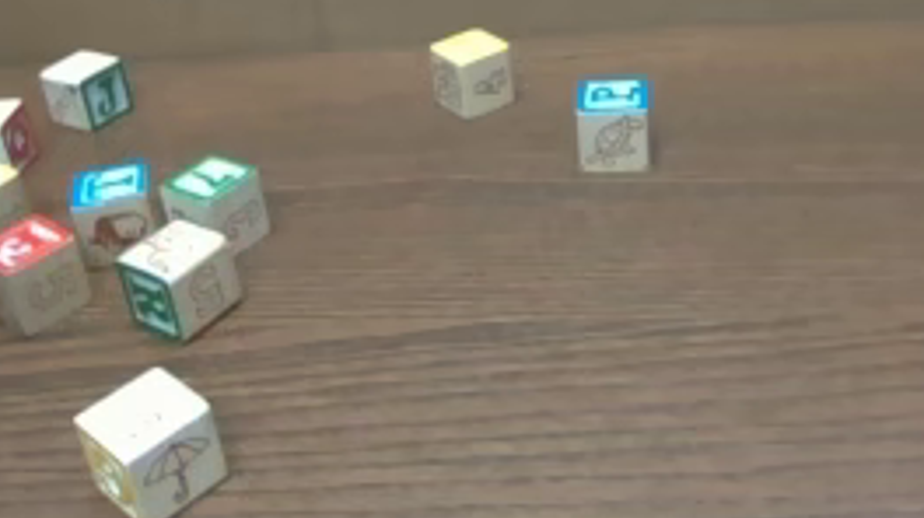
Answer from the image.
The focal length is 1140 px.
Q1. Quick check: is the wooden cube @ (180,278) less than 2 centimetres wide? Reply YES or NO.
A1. NO

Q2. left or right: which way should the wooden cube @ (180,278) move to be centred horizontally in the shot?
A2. Right

